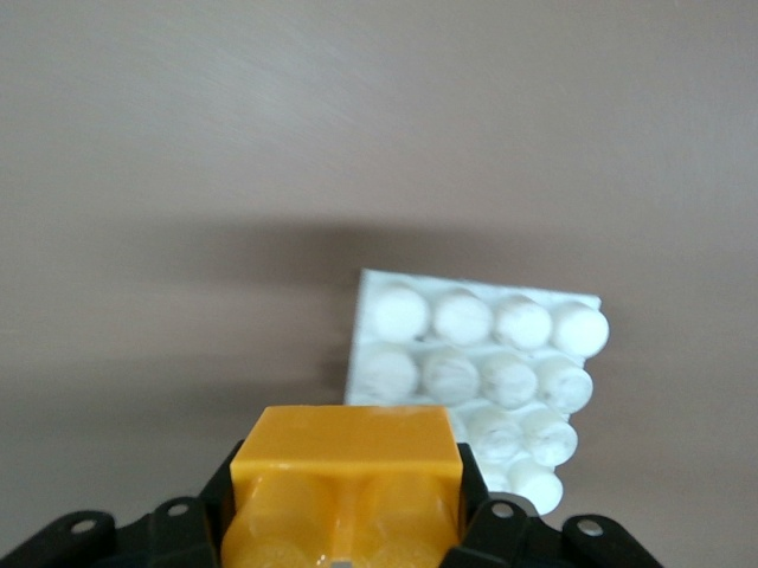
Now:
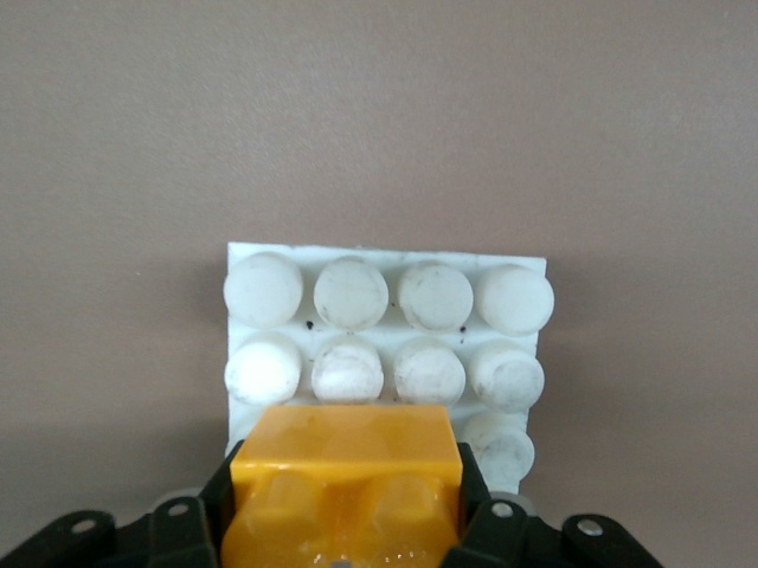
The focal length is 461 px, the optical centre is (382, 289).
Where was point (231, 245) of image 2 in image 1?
[368, 271]
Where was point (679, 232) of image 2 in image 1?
[696, 284]
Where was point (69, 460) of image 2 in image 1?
[214, 433]
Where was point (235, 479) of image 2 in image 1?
on the gripper
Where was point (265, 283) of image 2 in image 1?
[404, 309]
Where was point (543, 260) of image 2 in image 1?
[597, 299]
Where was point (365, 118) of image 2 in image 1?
[482, 182]
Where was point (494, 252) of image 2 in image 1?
[562, 290]
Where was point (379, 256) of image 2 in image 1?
[480, 289]
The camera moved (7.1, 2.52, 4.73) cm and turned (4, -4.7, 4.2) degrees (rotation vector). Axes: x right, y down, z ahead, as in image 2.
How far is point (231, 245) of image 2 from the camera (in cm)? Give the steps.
Same point in image 1: (368, 271)
Lens distortion: small
With the camera's turn undone = (368, 271) rotated by (-4, 4.7, -4.2) degrees = (406, 303)
Parallax in x = 406 - 231 = 175 px
Pixels from centre = 406 - 382 = 24 px
Depth = (focal length * move right - pixels from centre * move ahead) / parallax = (461 * 7.1 - 24 * 4.73) / 175 = (3273.1 - 113.52) / 175 = 3159.58 / 175 = 18.1 cm
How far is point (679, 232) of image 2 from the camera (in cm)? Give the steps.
Same point in image 1: (696, 284)
Lens distortion: small
With the camera's turn undone = (696, 284) rotated by (-4, 4.7, -4.2) degrees = (755, 291)
Parallax in x = 755 - 679 = 76 px
Pixels from centre = 755 - 382 = 373 px
Depth = (focal length * move right - pixels from centre * move ahead) / parallax = (461 * 7.1 - 373 * 4.73) / 76 = (3273.1 - 1764.29) / 76 = 1508.81 / 76 = 19.9 cm
